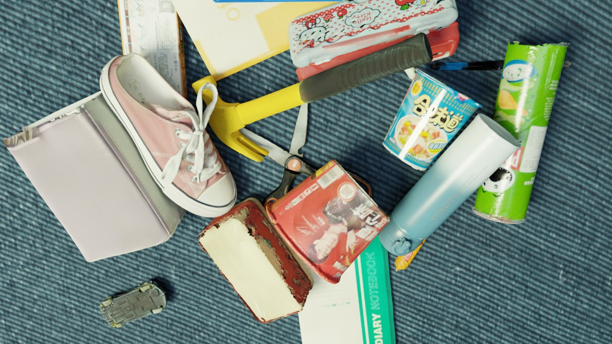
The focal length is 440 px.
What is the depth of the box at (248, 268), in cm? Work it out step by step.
Edge pixels: (224, 214), (290, 315)
Real span across the view ≈ 17.0 cm
Span in pixels = √((290 − 224)² + (315 − 214)²) = 121 px
Distance from the camera = focal length × real span ÷ span in pixels = 440 × 17.0 ÷ 121 = 61.8 cm
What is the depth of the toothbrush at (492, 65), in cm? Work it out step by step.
Edge pixels: (430, 64), (571, 64)
Real span across the view ≈ 19.2 cm
Span in pixels = 571 − 430 = 141 px
Distance from the camera = focal length × real span ÷ span in pixels = 440 × 19.2 ÷ 141 = 59.9 cm
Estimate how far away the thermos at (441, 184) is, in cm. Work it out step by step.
Edge pixels: (502, 126), (383, 245)
Real span across the view ≈ 22.5 cm
Span in pixels = √((502 − 383)² + (245 − 126)²) = 168 px
Distance from the camera = focal length × real span ÷ span in pixels = 440 × 22.5 ÷ 168 = 58.9 cm
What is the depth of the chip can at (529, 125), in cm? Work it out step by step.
Edge pixels: (538, 44), (499, 222)
Real span across the view ≈ 24.2 cm
Span in pixels = √((538 − 499)² + (222 − 44)²) = 182 px
Distance from the camera = focal length × real span ÷ span in pixels = 440 × 24.2 ÷ 182 = 58.5 cm
